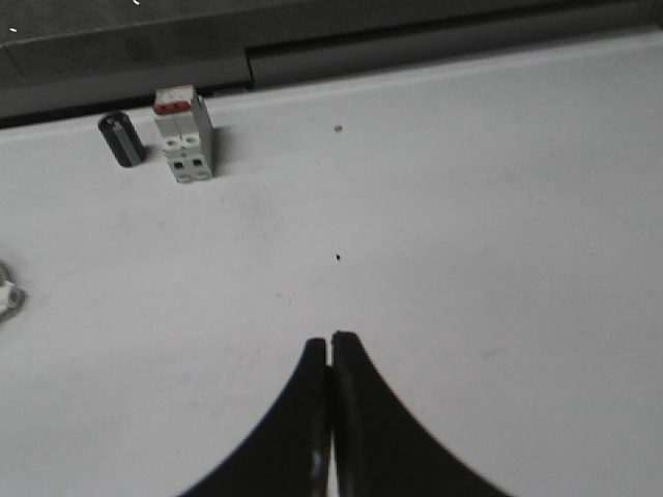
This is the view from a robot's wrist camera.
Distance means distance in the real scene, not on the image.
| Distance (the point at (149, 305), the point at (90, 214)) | 5.3 inches |
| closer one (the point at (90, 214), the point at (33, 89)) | the point at (90, 214) |
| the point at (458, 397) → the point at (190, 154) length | 12.3 inches |
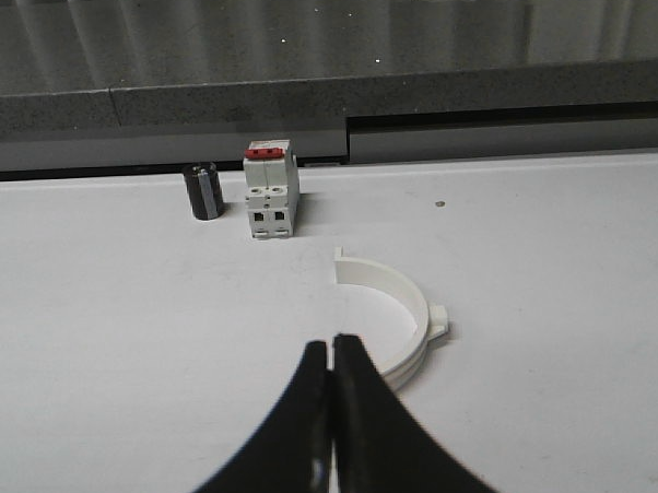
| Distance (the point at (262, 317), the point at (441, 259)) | 5.7 inches |
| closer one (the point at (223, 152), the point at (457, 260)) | the point at (457, 260) |
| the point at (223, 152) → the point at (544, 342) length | 14.8 inches |
